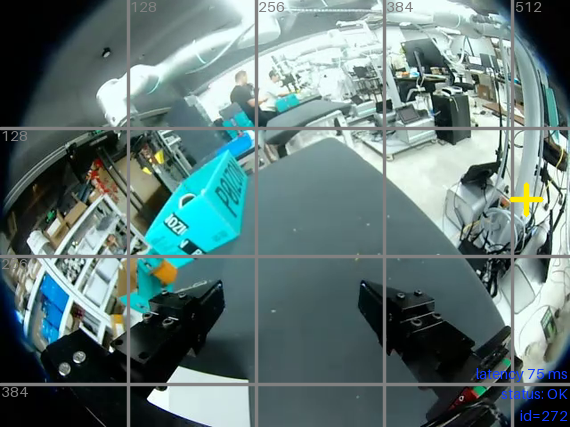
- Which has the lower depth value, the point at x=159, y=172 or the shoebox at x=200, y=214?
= shoebox at x=200, y=214
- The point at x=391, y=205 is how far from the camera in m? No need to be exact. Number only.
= 0.34
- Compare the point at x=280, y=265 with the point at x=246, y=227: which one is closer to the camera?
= point at x=280, y=265
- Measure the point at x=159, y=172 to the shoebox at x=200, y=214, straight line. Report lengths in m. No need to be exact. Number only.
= 3.51
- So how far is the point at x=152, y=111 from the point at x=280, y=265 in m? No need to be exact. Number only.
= 5.07
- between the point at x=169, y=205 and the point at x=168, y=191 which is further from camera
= point at x=168, y=191
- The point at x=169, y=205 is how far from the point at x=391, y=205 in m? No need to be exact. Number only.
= 0.71
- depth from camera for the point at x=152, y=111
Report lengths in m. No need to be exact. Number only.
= 3.04
